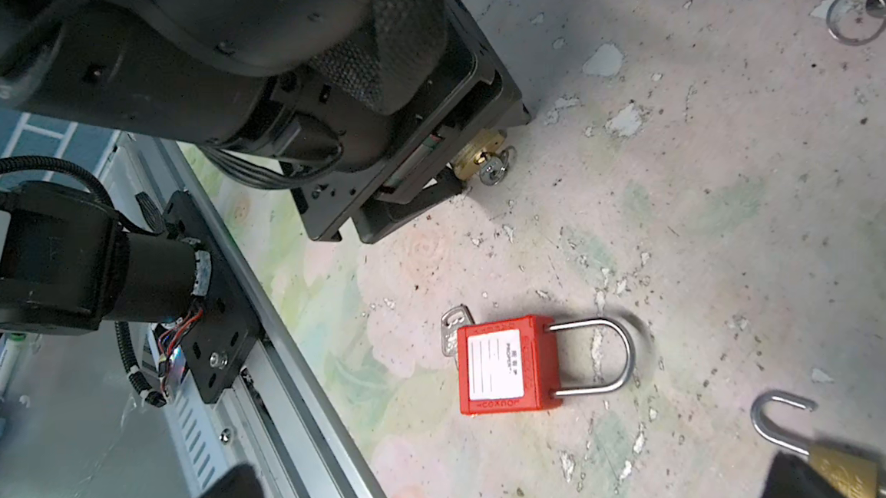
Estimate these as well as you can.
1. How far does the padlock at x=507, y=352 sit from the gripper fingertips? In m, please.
0.145
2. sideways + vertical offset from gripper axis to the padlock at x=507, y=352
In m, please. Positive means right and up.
(0.002, -0.082)
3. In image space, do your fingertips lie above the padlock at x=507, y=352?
no
